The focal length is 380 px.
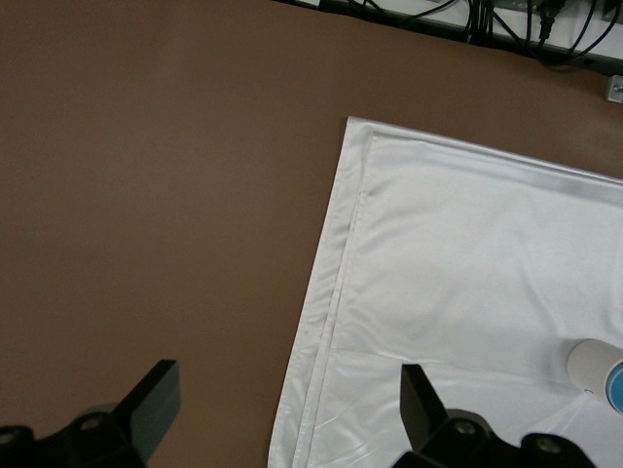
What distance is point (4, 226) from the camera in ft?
1.96

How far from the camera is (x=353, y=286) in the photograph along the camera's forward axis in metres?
0.61

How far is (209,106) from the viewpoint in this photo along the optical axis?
0.60 metres

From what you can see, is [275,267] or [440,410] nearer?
[440,410]

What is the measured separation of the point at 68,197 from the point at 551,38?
2.663 feet

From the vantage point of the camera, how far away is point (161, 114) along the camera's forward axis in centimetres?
59.5

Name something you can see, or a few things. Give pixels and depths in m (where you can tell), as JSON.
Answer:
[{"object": "white mug", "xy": [591, 366], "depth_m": 0.576}, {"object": "cloth", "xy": [468, 253], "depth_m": 0.612}, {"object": "blue cup", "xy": [617, 385]}]

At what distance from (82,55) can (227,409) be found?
614mm

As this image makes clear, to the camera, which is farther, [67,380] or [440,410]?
[67,380]

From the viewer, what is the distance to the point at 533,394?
0.63m

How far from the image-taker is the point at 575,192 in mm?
608

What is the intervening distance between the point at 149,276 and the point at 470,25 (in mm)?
655

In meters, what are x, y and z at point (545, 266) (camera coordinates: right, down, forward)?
(0.380, 0.046, 0.615)

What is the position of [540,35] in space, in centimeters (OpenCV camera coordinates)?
(35.7, -31.9, 59.0)

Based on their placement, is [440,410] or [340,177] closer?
[440,410]

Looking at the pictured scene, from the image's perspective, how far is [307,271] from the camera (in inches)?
24.07

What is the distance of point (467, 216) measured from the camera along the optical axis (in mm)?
608

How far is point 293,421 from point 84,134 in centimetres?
57.5
